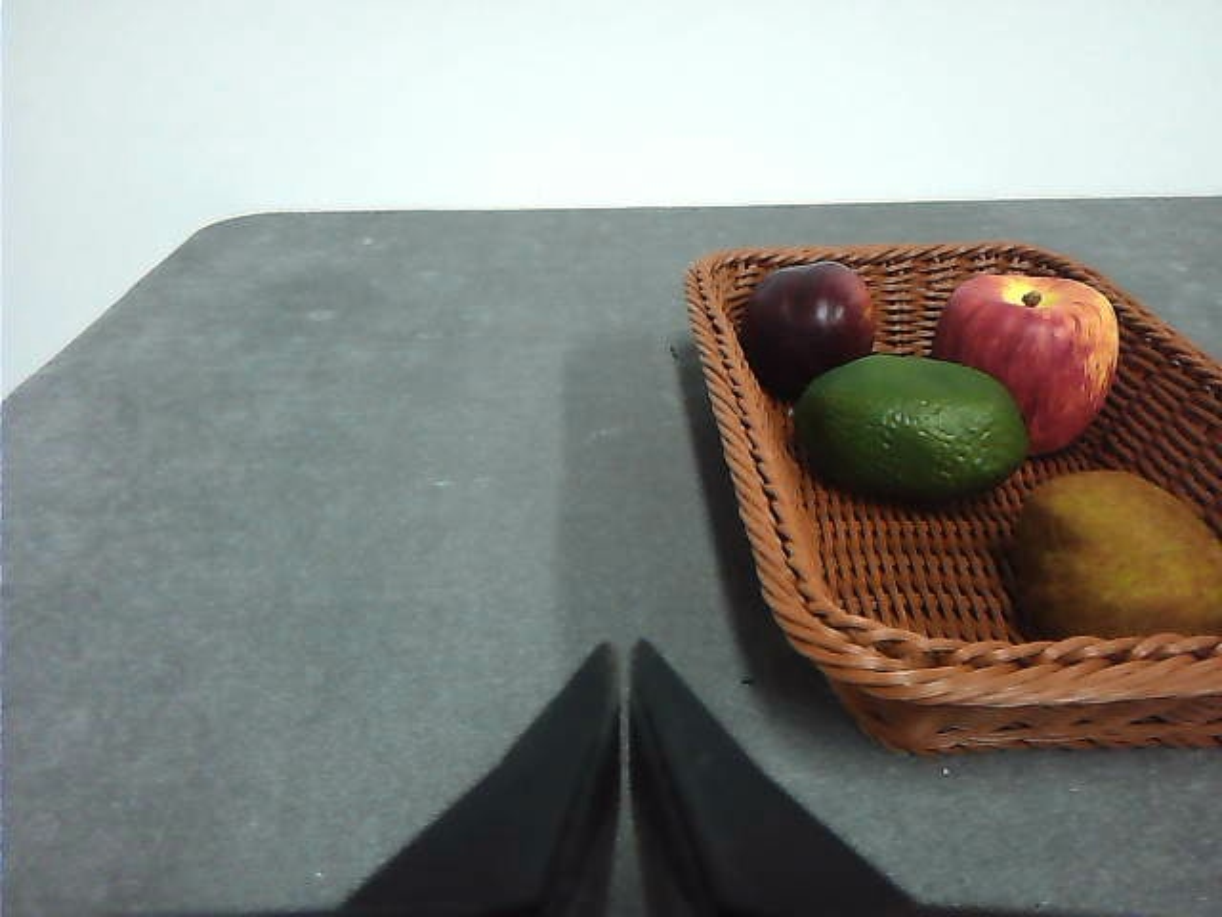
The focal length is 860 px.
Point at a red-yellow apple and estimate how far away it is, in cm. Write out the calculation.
Location: (1037, 333)
Edges: (972, 279), (1101, 407)
Apparent size = sqrt((1101 - 972)^2 + (407 - 279)^2) = 182 px
Actual size: about 7.1 cm
Distance = focal length * actual size / apparent size = 860 * 7.1 / 182 = 33.5 cm
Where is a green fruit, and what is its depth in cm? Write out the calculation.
Location: (909, 428)
Edges: (797, 427), (1024, 427)
Apparent size = 1024 - 797 = 227 px
Actual size: about 8.2 cm
Distance = focal length * actual size / apparent size = 860 * 8.2 / 227 = 31.1 cm
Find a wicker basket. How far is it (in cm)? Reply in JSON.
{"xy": [888, 593], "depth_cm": 29.7}
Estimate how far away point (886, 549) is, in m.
0.316
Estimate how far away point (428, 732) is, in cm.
25.8
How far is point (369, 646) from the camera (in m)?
0.288
